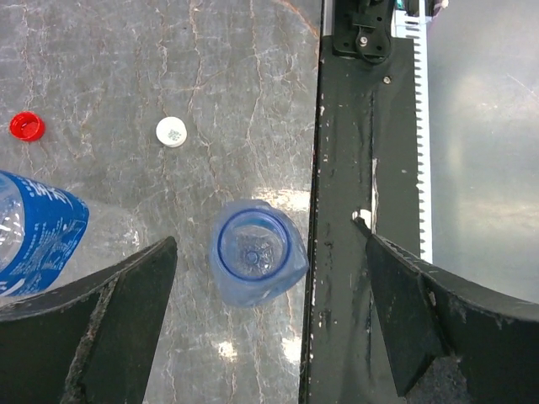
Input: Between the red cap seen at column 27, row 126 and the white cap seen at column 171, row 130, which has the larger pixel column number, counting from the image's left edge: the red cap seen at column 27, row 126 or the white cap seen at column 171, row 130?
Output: the white cap
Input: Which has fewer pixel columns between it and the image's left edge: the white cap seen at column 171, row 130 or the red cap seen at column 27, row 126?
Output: the red cap
